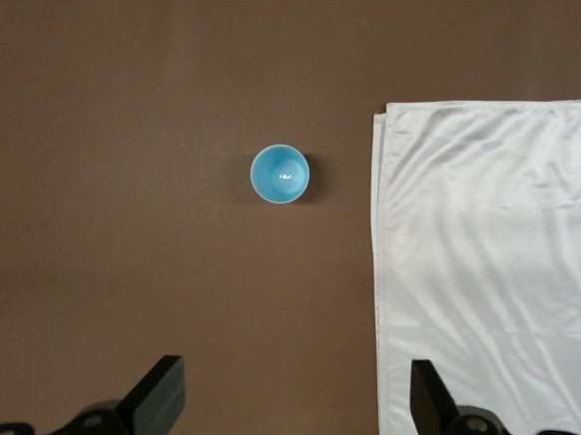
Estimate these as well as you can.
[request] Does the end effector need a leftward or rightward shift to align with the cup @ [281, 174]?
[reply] left
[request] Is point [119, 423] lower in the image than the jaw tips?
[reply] yes
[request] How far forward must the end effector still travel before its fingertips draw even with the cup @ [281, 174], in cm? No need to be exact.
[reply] 43 centimeters
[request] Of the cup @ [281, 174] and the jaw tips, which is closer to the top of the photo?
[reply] the cup @ [281, 174]
